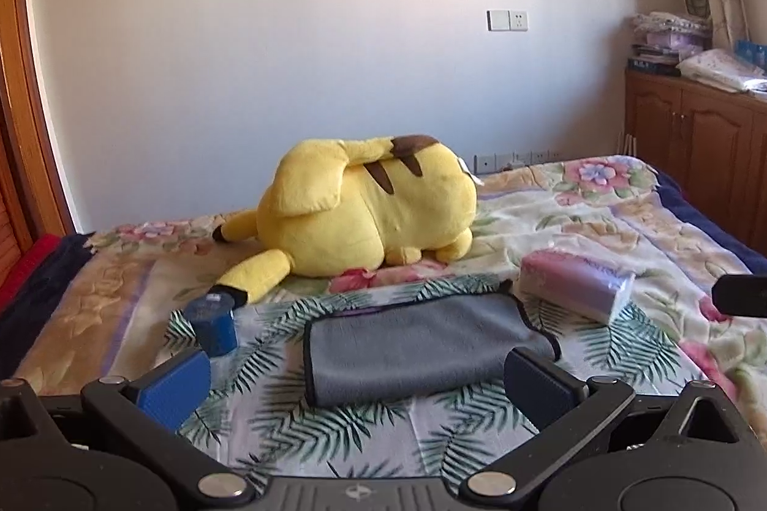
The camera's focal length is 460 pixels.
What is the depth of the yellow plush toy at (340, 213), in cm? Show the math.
True size ≈ 22.0 cm
Opposite edges: (325, 140), (352, 268)
Size in pixels = √((352 - 325)² + (268 - 140)²) = 131 px
Depth = focal length × true size / size in pixels = 460 × 22.0 / 131 = 77.3 cm
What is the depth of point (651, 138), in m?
1.604
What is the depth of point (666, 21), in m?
1.326
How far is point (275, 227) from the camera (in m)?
0.738
